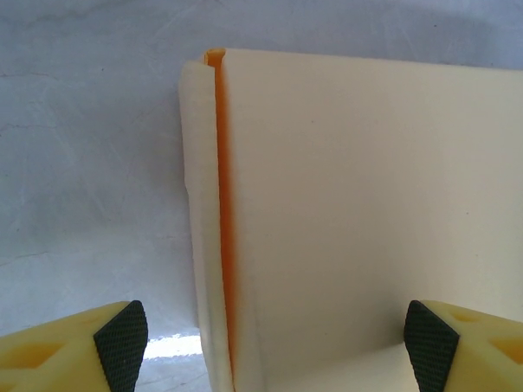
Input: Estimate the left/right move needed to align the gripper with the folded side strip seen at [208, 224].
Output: 1.8 centimeters to the left
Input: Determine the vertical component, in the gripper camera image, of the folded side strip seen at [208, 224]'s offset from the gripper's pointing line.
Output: 2.4 centimeters up
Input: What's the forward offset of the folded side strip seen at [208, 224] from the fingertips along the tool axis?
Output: 1.0 centimeters
